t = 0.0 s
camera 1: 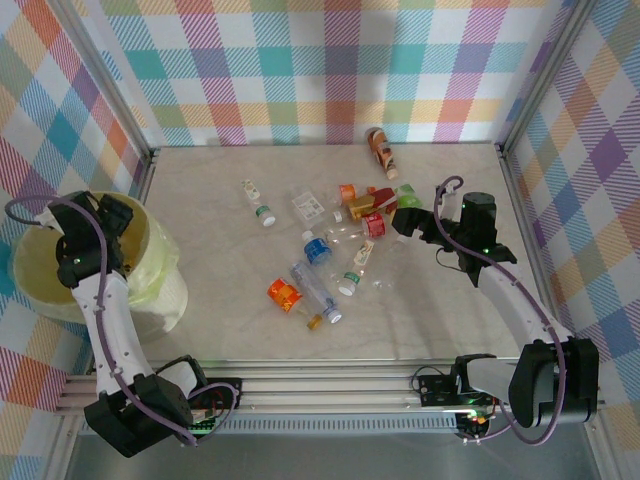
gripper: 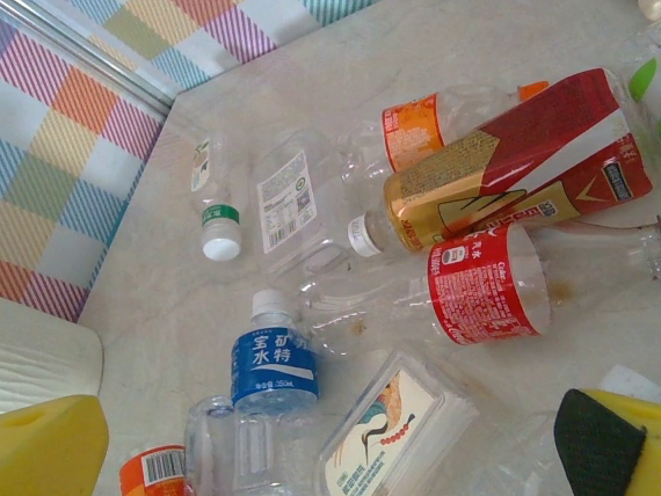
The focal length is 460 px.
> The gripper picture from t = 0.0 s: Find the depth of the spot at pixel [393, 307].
28.0 cm
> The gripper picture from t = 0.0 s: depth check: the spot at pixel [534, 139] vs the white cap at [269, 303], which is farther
the white cap at [269, 303]
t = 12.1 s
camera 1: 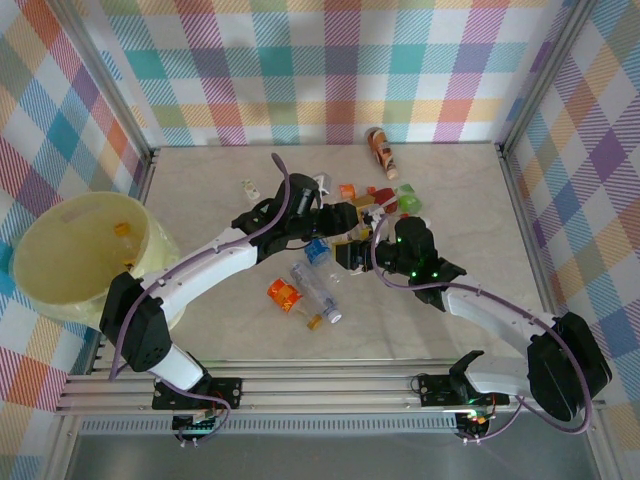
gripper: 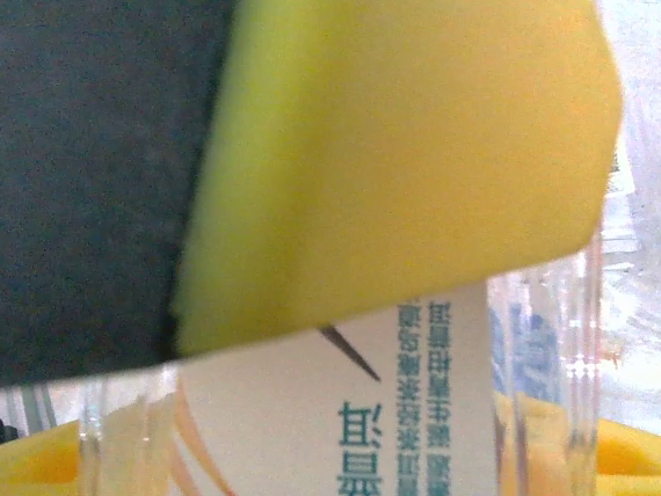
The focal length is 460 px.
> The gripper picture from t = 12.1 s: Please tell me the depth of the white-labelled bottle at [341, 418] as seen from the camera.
6.0 cm
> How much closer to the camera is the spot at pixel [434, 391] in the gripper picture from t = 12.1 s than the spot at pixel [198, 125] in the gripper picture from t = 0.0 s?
66.0 cm
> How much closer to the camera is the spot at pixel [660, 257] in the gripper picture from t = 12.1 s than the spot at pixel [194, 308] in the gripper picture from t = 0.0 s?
26.3 cm
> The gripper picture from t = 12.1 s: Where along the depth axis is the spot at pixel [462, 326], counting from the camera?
6.1 cm
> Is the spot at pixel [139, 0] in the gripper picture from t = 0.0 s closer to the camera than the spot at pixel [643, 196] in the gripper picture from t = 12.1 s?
no
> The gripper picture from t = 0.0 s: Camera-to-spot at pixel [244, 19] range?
62.0 cm
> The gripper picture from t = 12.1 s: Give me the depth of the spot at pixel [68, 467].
7.1 cm
